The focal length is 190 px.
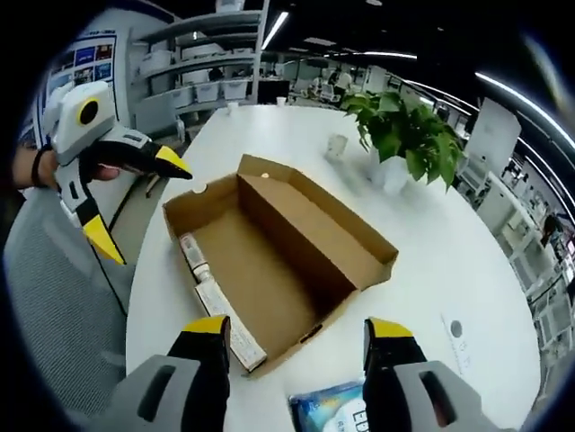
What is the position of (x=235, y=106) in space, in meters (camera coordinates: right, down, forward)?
(-0.388, -0.792, 0.970)

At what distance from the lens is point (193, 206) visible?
30.5 centimetres

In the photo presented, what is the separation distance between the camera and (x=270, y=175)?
401 millimetres

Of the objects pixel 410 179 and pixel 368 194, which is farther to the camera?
pixel 410 179

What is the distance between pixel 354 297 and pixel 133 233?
177.3 centimetres

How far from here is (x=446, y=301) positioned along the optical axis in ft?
0.953

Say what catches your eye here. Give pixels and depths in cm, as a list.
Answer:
- small white cup (338,144): 57.4 cm

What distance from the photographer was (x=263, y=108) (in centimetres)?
112.6

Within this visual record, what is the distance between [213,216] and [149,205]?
1.656 metres

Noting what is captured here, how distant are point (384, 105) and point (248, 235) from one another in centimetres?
39.5

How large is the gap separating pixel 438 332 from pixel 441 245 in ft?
0.824

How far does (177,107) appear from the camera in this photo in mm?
1452

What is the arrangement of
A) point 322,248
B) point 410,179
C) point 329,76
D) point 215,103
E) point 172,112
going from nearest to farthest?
point 322,248
point 410,179
point 172,112
point 215,103
point 329,76

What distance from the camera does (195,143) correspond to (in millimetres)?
627

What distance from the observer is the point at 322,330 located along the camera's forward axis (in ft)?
0.587

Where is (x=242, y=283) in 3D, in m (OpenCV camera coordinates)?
(-0.085, 0.080, 0.280)

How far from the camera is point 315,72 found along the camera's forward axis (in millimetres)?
4206

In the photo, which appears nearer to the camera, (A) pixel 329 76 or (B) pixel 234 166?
(B) pixel 234 166
